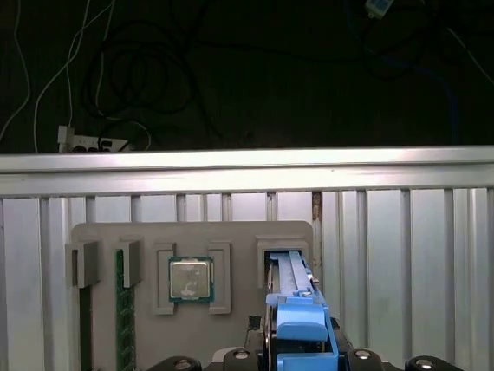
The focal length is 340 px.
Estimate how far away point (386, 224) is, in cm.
30.7
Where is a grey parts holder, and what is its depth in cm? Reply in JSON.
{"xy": [193, 329], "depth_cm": 29.1}
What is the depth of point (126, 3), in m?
1.11
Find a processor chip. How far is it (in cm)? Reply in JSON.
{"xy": [189, 271], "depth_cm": 28.0}
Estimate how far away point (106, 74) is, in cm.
111.8
